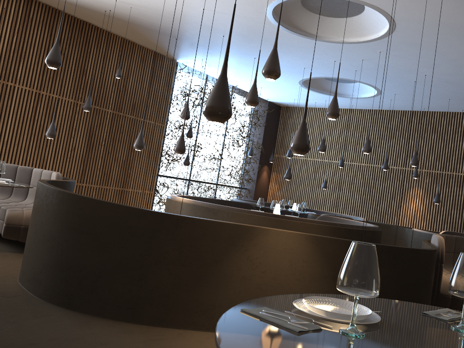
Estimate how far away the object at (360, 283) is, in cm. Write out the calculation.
Edges: (364, 242), (351, 337)
Real size: about 31.8 cm
Size in the image = sqrt((364 - 351)^2 + (337 - 242)^2) = 96 px
Focal length: about 490 px
Distance = focal length * real size / size in the image = 490 * 31.8 / 96 = 162.3 cm
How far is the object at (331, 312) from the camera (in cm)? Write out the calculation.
Edges: (293, 301), (380, 319)
Real size: about 33.5 cm
Size in the image = sqrt((380 - 293)^2 + (319 - 301)^2) = 89 px
Distance = focal length * real size / size in the image = 490 * 33.5 / 89 = 184.4 cm
